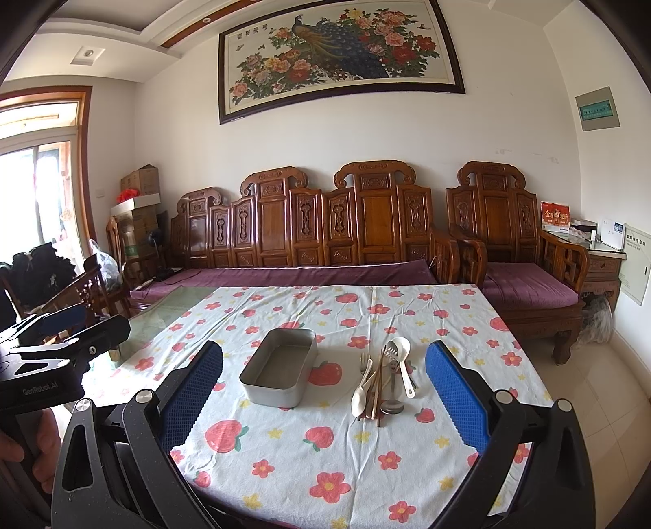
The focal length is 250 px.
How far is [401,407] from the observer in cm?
37.9

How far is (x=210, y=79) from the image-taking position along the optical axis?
4.855 ft

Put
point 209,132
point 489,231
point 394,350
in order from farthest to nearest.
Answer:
point 209,132
point 489,231
point 394,350

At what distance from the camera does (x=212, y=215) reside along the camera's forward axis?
181.3 centimetres

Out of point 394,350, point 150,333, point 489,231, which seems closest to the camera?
point 394,350

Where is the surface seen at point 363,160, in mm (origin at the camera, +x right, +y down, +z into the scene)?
(254, -740, 1490)

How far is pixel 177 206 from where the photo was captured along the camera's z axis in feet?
6.213

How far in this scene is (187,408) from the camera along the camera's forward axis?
0.252 feet

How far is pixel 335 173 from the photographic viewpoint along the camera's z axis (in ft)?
5.114

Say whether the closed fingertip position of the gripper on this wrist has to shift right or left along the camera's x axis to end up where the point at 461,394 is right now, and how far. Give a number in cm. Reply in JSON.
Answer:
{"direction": "right", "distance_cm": 5.2}

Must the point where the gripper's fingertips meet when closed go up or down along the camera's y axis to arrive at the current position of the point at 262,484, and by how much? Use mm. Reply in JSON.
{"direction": "down", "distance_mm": 277}

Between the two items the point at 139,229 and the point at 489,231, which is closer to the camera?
the point at 489,231

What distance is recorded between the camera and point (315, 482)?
0.902ft

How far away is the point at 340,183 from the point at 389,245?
0.508 m

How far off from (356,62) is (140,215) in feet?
6.765

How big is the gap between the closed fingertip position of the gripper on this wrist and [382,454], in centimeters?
31.7

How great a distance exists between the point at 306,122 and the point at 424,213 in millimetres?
992

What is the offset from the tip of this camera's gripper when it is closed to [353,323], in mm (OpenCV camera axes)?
(82, 102, 575)

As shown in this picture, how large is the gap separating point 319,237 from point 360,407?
1310 mm

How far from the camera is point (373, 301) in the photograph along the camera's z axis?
819 mm

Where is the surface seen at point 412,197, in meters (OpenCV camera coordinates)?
(0.546, -0.478, 1.430)

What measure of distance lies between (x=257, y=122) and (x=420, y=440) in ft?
6.433

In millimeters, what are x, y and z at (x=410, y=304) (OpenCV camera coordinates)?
(278, 95, 773)

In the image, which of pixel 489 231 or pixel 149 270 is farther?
pixel 149 270

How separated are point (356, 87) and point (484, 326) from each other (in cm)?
157.7

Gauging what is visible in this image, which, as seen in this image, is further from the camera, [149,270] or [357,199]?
[149,270]

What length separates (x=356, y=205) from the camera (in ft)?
5.017
